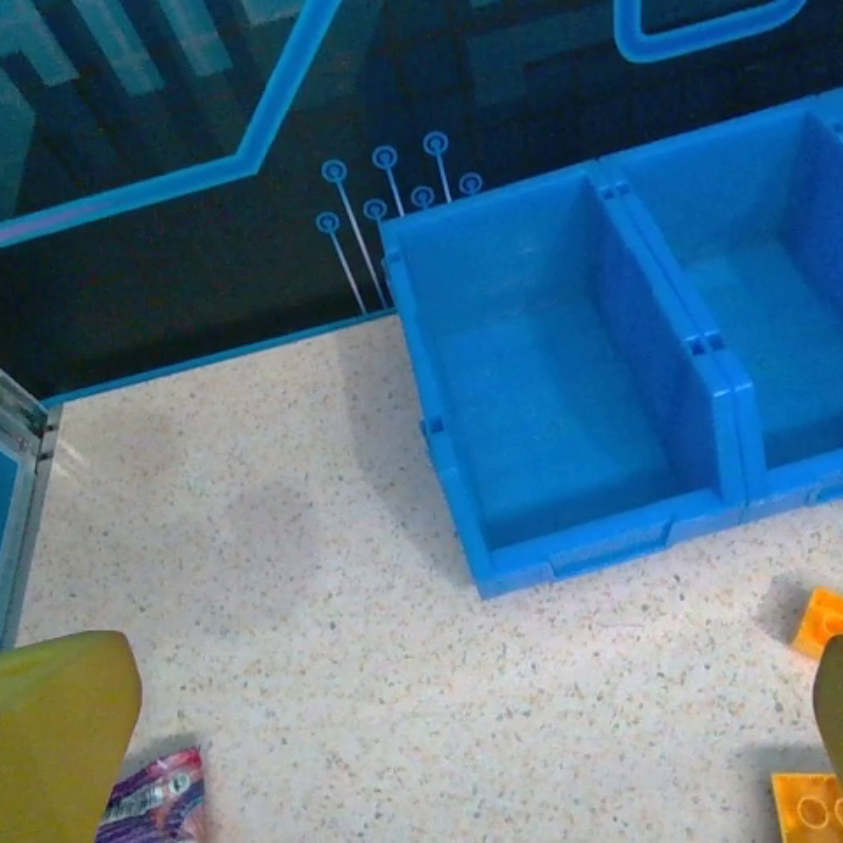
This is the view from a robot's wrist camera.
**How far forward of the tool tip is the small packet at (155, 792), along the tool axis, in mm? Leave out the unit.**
163

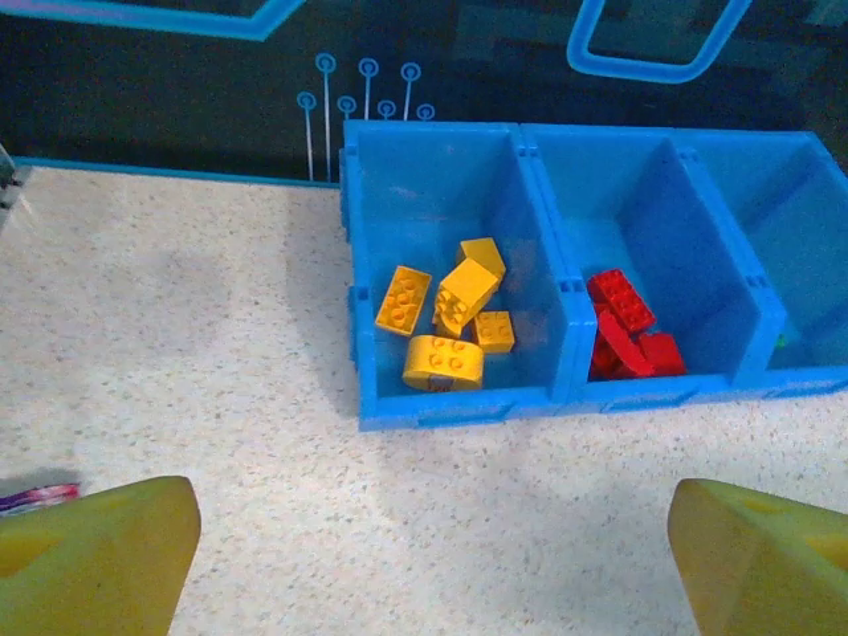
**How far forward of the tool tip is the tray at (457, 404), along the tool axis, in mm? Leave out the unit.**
235

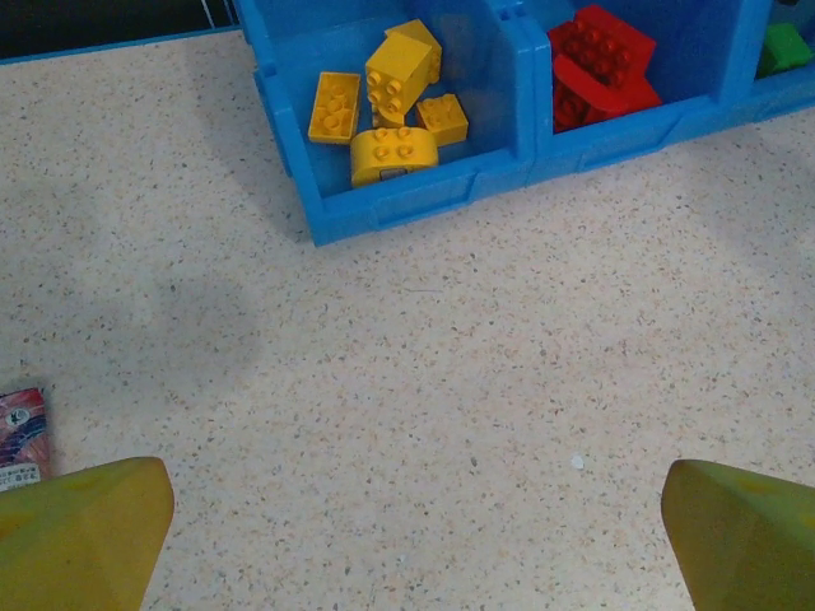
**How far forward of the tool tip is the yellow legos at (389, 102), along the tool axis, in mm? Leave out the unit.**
308

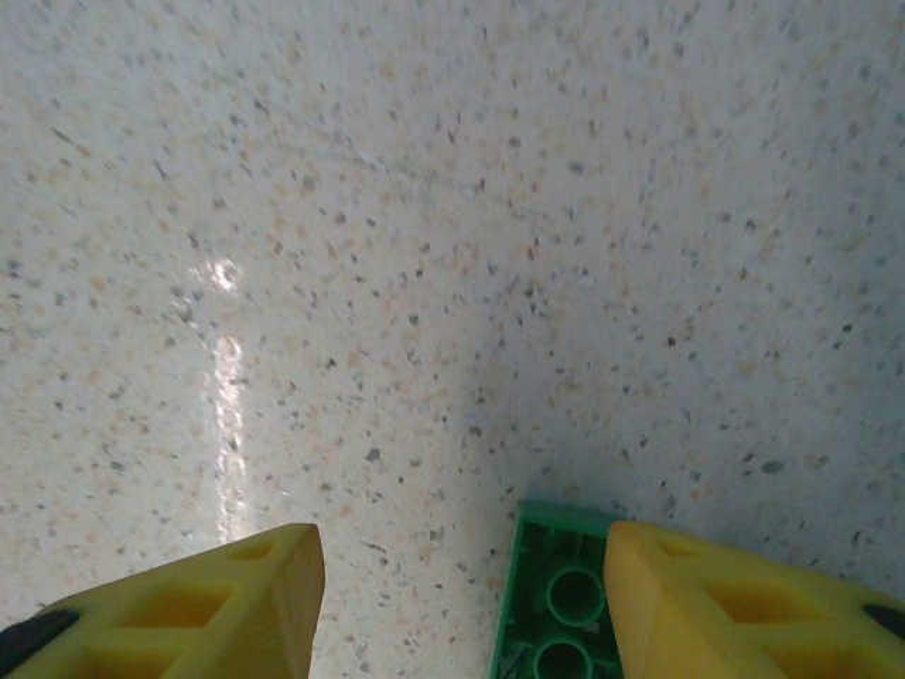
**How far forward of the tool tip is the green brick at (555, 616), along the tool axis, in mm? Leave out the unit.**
18

